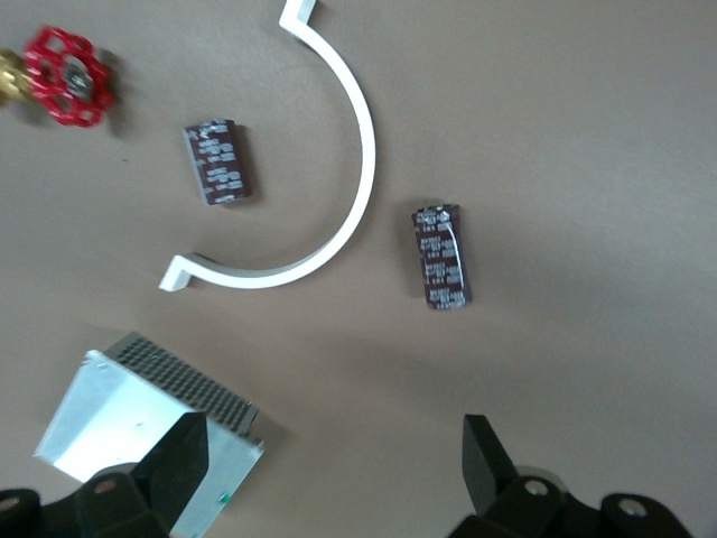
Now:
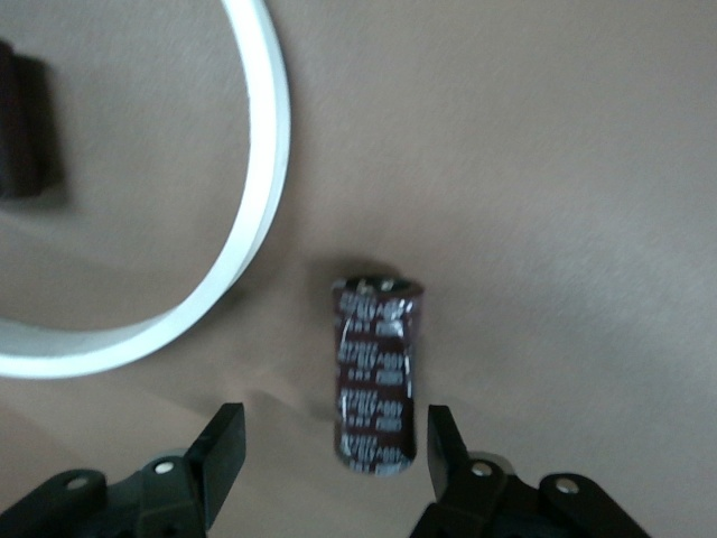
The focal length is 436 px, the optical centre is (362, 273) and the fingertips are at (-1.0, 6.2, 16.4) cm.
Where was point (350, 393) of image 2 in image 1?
[430, 266]
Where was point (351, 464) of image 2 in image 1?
[437, 306]
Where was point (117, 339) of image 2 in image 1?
[296, 265]
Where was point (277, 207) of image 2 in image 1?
[374, 177]
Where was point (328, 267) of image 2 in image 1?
[406, 206]
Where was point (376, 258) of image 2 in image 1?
[431, 196]
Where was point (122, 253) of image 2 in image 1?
[294, 220]
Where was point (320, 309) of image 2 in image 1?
[404, 230]
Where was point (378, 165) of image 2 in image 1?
[423, 145]
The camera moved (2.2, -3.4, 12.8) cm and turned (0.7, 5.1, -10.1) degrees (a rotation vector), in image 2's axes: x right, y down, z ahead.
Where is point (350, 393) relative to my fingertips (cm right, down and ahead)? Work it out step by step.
Match in image 1: (430, 266)
Lens distortion: small
Without the rotation = (430, 266) rotated by (-0.7, -5.1, 10.1) degrees = (391, 280)
Disparity in y = 280 - 393 = -113 px
Pixels from centre = 280 - 273 = 7 px
Depth = (focal length * move down - pixels from centre * move ahead) / disparity = (436 * (-3.4) - 7 * 12.8) / (-113) = (-1482.4 - 89.6) / (-113) = -1572 / (-113) = 13.9 cm
Right of the camera = (x - centre x) * depth / focal length = (350 - 362) * 13.9 / 436 = -0.4 cm
Down from the camera = (y - centre y) * depth / focal length = (393 - 273) * 13.9 / 436 = 3.8 cm
Offset = (right, down, depth) - fingertips = (-0.4, 3.8, 13.9) - (-1.0, 6.2, 16.4) = (0.6, -2.4, -2.5) cm
If I closed now, would that point be between the fingertips? no
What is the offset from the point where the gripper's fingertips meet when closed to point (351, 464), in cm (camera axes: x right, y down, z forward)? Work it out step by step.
Match in image 1: (437, 306)
Lens distortion: small
Without the rotation = (437, 306) rotated by (-0.7, -5.1, 10.1) degrees = (390, 320)
Disparity in y = 320 - 464 = -144 px
Pixels from centre = 320 - 273 = 47 px
Depth = (focal length * move down - pixels from centre * move ahead) / disparity = (436 * (-3.4) - 47 * 12.8) / (-144) = (-1482.4 - 601.6) / (-144) = -2084 / (-144) = 14.5 cm
Right of the camera = (x - centre x) * depth / focal length = (351 - 362) * 14.5 / 436 = -0.4 cm
Down from the camera = (y - centre y) * depth / focal length = (464 - 273) * 14.5 / 436 = 6.4 cm
Offset = (right, down, depth) - fingertips = (-0.4, 6.4, 14.5) - (-1.0, 6.2, 16.4) = (0.6, 0.2, -1.9) cm
If I closed now, would that point be between the fingertips? yes
